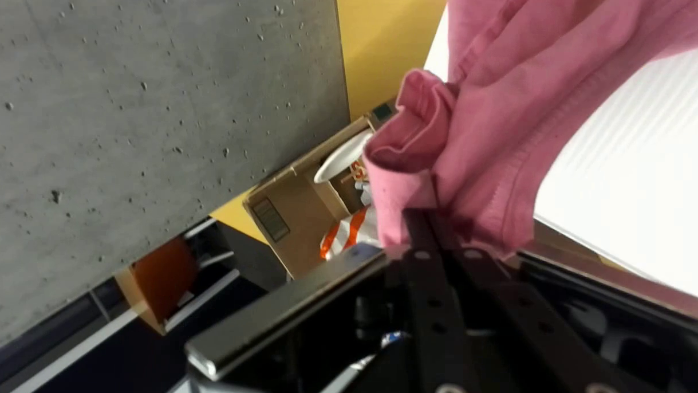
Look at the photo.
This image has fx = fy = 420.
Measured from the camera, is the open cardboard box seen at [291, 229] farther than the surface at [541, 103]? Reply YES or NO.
YES
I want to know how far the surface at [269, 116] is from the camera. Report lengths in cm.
73.9
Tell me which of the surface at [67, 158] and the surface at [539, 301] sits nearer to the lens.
surface at [539, 301]
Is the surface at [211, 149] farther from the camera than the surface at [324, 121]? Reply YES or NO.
NO
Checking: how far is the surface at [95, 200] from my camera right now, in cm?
55.5
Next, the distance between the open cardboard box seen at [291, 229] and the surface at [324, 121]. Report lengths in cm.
22.8
